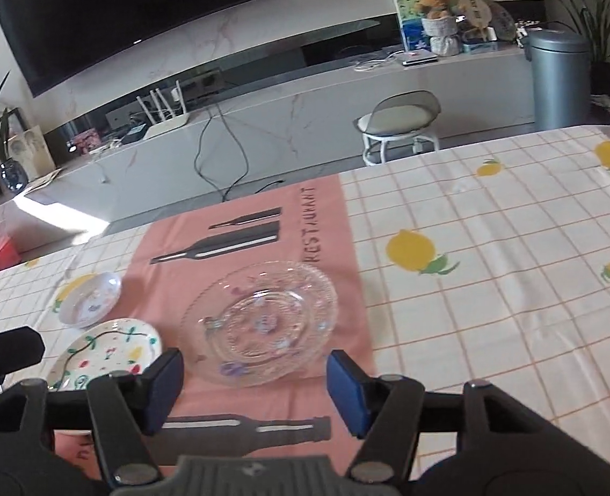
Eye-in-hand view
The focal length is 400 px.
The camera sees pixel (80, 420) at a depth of 76 mm.
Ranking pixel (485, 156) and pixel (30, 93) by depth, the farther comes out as pixel (30, 93).
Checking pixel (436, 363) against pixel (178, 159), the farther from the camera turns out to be pixel (178, 159).
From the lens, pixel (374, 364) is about 290 mm away.
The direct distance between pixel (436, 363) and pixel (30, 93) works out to 2043 mm.
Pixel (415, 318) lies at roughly 314 mm from the camera.
